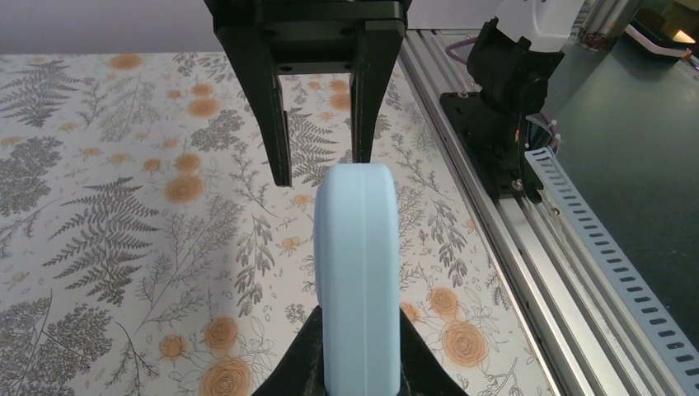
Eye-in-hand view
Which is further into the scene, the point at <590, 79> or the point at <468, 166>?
The point at <590, 79>, it's more distant.
